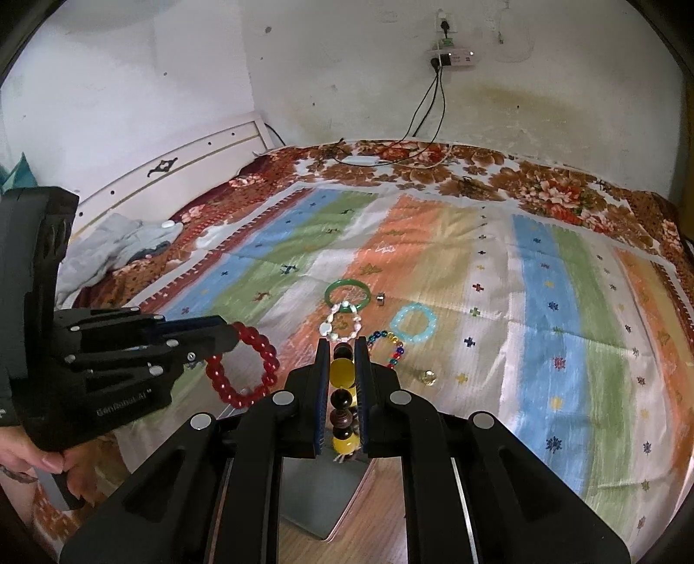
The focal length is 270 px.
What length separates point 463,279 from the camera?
0.420 meters

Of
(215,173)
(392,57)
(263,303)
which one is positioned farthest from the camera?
(215,173)

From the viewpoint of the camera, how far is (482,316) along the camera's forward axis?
0.352 metres

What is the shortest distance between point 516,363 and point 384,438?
1.009 ft

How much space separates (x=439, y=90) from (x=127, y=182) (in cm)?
121.2

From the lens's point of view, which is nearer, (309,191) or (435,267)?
(435,267)

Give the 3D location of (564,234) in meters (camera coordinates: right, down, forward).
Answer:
(0.560, -0.128, 0.504)

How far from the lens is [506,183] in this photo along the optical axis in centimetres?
71.1

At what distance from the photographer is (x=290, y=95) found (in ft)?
3.373

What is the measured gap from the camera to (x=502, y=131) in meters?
0.756

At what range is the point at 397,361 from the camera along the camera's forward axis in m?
0.320

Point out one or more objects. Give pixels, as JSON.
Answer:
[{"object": "black-and-yellow bracelet", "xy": [343, 373]}]

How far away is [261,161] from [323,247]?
2.610ft

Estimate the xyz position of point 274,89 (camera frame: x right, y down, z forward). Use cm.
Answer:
(-35.6, -96.5, 103.0)

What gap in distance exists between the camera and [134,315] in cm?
14.1

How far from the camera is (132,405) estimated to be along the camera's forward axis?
0.234ft

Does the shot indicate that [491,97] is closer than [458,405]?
No

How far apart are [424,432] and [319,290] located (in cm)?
38.9
